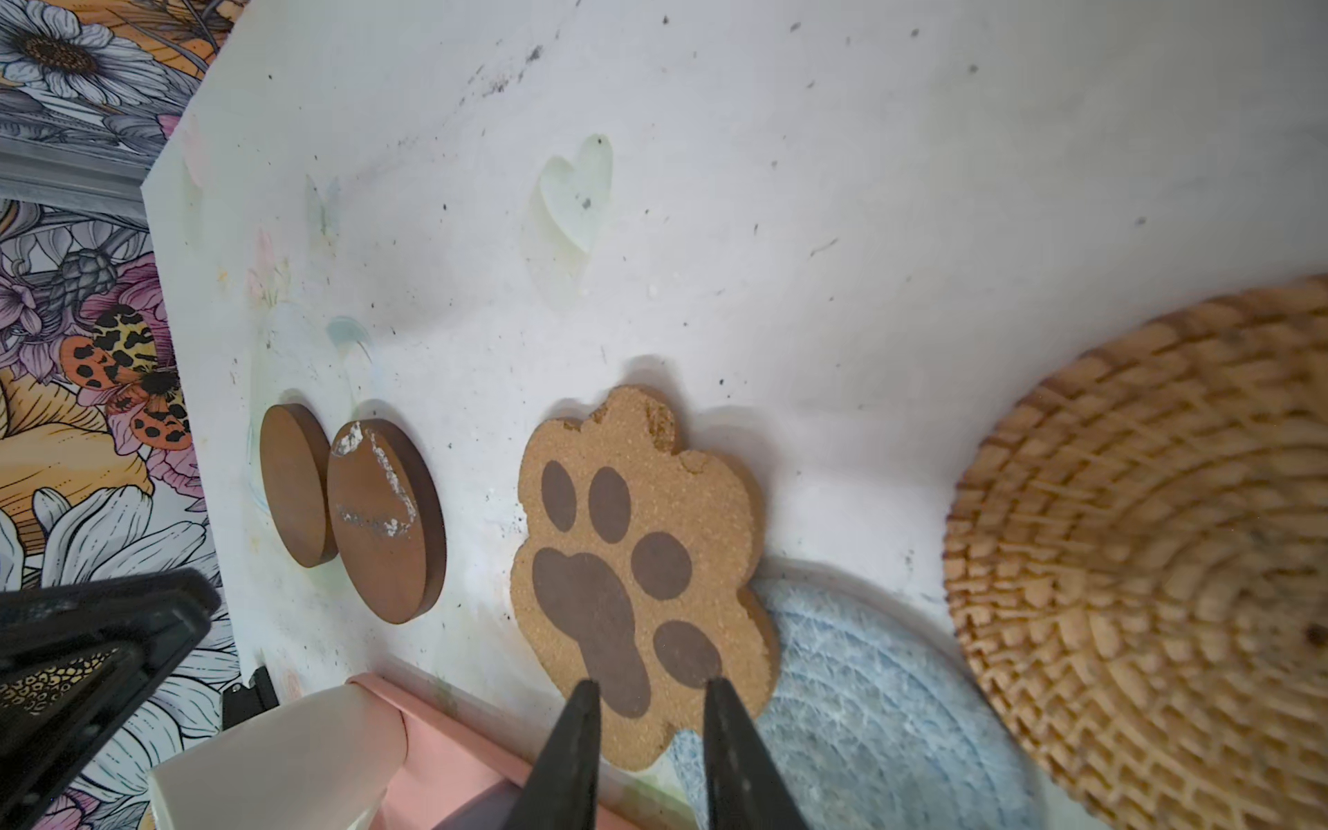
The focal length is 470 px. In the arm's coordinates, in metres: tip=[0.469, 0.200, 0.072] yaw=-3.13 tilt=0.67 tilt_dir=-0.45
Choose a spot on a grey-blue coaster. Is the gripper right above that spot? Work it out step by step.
Grey-blue coaster: at (892, 748)
Going straight down, the gripper lands at: (762, 585)
Gap right in the image ≈ 0.039 m
Gap up in the image ≈ -0.034 m
Image right, in the arm's axes = (cos(yaw), sin(yaw)) = (cos(-3.13), sin(-3.13)) = (-1.000, -0.012)
Image up, in the arm's axes = (-sin(yaw), cos(yaw)) = (0.012, -1.000)
Move = gap right × image right + gap up × image up = 0.039 × (-1.000, -0.012) + (-0.034) × (0.012, -1.000) = (-0.039, 0.034) m
Goal = tip + move = (0.469, 0.200) + (-0.039, 0.034) = (0.430, 0.234) m
Distance to move = √((-0.039)² + 0.034²) = 0.052 m
Lined up (within 0.02 m)? 0.052 ≥ 0.02, so no
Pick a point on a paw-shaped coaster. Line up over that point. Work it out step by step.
Paw-shaped coaster: at (638, 609)
Going straight down, the gripper lands at: (762, 585)
Gap right in the image ≈ -0.042 m
Gap up in the image ≈ -0.020 m
Image right, in the arm's axes = (cos(yaw), sin(yaw)) = (cos(-3.13), sin(-3.13)) = (-1.000, -0.012)
Image up, in the arm's axes = (-sin(yaw), cos(yaw)) = (0.012, -1.000)
Move = gap right × image right + gap up × image up = -0.042 × (-1.000, -0.012) + (-0.020) × (0.012, -1.000) = (0.042, 0.021) m
Goal = tip + move = (0.469, 0.200) + (0.042, 0.021) = (0.511, 0.221) m
Distance to move = √(0.042² + 0.021²) = 0.047 m
Lined up before moving (within 0.02 m)? 0.047 ≥ 0.02, so no
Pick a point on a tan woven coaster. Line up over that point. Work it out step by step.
Tan woven coaster: at (1136, 540)
Going straight down, the gripper lands at: (762, 585)
Gap right in the image ≈ 0.076 m
Gap up in the image ≈ 0.031 m
Image right, in the arm's axes = (cos(yaw), sin(yaw)) = (cos(-3.13), sin(-3.13)) = (-1.000, -0.012)
Image up, in the arm's axes = (-sin(yaw), cos(yaw)) = (0.012, -1.000)
Move = gap right × image right + gap up × image up = 0.076 × (-1.000, -0.012) + 0.031 × (0.012, -1.000) = (-0.076, -0.032) m
Goal = tip + move = (0.469, 0.200) + (-0.076, -0.032) = (0.393, 0.168) m
Distance to move = √((-0.076)² + (-0.032)²) = 0.082 m
Lined up before moving (within 0.02 m)? 0.082 ≥ 0.02, so no
